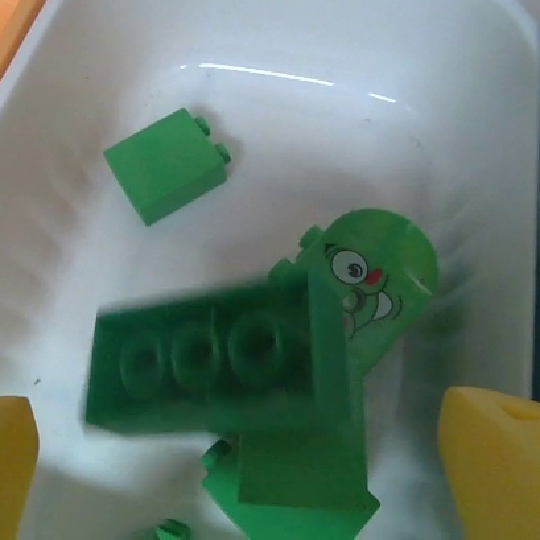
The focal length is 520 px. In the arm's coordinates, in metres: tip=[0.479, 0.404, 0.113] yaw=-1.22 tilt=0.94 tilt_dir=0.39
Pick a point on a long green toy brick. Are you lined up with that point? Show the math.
Long green toy brick: pixel (197, 361)
Going straight down, the gripper lands at: (243, 442)
Gap right in the picture ≈ -0.009 m
Gap up in the picture ≈ 0.016 m
Picture right, in the arm's axes = (cos(yaw), sin(yaw)) = (cos(-1.22), sin(-1.22)) = (0.344, -0.939)
Picture up, in the arm's axes = (-sin(yaw), cos(yaw)) = (0.939, 0.344)
Move = gap right × picture right + gap up × picture up = -0.009 × (0.344, -0.939) + 0.016 × (0.939, 0.344) = (0.012, 0.014) m
Target = tip + move = (0.479, 0.404) + (0.012, 0.014) = (0.491, 0.418) m
Length of the move = √(0.012² + 0.014²) = 0.018 m
Lined up (within 0.02 m)? 0.018 < 0.02, so yes
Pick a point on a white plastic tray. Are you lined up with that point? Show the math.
White plastic tray: pixel (435, 104)
Going straight down, the gripper lands at: (243, 442)
Gap right in the picture ≈ 0.076 m
Gap up in the picture ≈ 0.121 m
Picture right, in the arm's axes = (cos(yaw), sin(yaw)) = (cos(-1.22), sin(-1.22)) = (0.344, -0.939)
Picture up, in the arm's axes = (-sin(yaw), cos(yaw)) = (0.939, 0.344)
Move = gap right × picture right + gap up × picture up = 0.076 × (0.344, -0.939) + 0.121 × (0.939, 0.344) = (0.140, -0.030) m
Target = tip + move = (0.479, 0.404) + (0.140, -0.030) = (0.619, 0.374) m
Length of the move = √(0.140² + (-0.030)²) = 0.143 m
Lined up (within 0.02 m)? 0.143 ≥ 0.02, so no
